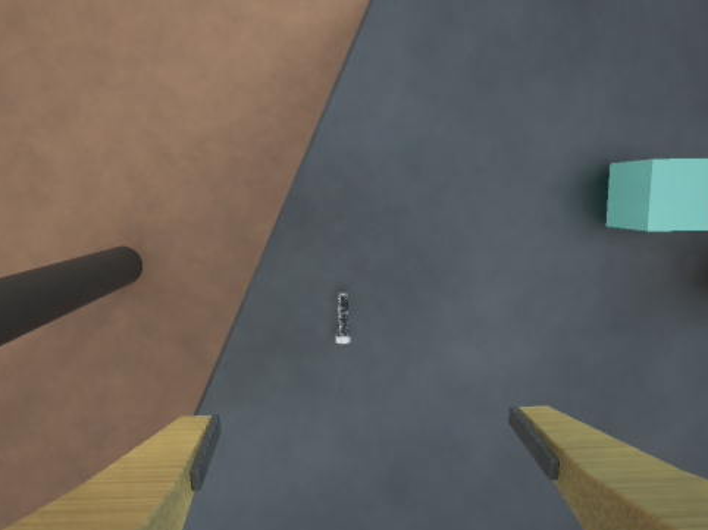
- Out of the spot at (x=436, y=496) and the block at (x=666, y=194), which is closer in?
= block at (x=666, y=194)
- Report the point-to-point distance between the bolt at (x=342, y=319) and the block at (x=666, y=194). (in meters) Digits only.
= 0.140
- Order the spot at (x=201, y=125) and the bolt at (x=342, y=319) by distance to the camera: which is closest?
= bolt at (x=342, y=319)
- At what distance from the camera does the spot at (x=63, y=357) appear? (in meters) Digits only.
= 1.106
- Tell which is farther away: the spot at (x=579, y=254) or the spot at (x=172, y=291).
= spot at (x=172, y=291)
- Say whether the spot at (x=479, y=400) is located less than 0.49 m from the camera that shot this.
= Yes
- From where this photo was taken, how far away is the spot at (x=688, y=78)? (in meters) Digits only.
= 0.222
